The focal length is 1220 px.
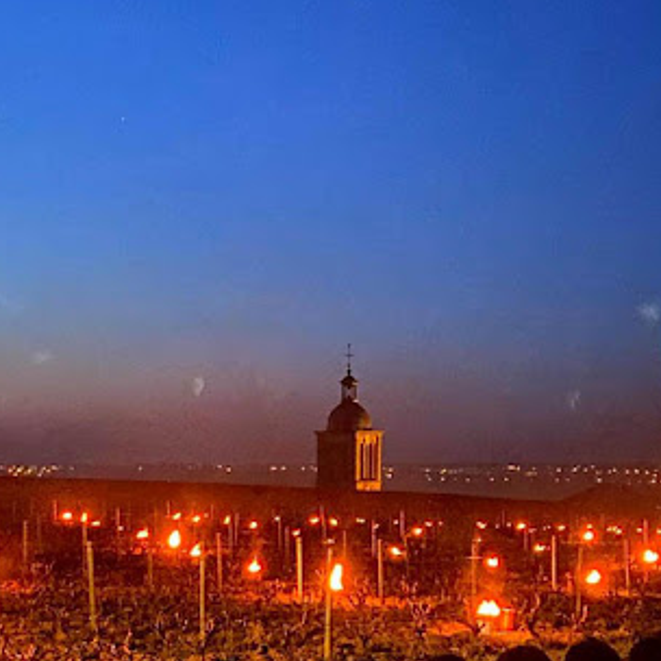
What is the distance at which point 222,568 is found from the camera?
100 feet

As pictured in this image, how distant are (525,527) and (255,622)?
66.4 feet

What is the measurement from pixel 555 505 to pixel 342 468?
11.4 metres

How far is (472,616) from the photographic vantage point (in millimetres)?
23140

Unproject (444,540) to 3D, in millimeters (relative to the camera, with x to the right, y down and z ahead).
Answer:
(3840, 7105, 40775)

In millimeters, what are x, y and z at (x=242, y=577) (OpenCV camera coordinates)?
(-2123, 5965, 28861)

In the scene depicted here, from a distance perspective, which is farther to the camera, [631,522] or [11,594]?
[631,522]

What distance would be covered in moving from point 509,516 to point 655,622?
75.6 feet

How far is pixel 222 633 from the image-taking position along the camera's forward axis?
19970mm

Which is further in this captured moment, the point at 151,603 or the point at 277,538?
the point at 277,538

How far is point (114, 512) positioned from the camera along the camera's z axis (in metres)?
46.7

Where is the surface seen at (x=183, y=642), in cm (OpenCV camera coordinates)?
(-235, 500, 1904)

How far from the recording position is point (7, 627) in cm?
1976

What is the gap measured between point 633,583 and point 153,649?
1593cm

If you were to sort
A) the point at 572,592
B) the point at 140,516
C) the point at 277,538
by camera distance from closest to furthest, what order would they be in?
the point at 572,592 → the point at 277,538 → the point at 140,516

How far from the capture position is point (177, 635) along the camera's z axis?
64.1 ft

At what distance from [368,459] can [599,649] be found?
28284 millimetres

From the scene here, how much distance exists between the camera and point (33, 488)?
48.1m

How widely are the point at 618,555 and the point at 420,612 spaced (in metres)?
16.1

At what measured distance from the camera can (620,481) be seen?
51191 millimetres

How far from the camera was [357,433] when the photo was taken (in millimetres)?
42076

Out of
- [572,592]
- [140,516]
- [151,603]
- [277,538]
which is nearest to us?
[151,603]

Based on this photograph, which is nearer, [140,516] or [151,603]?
[151,603]
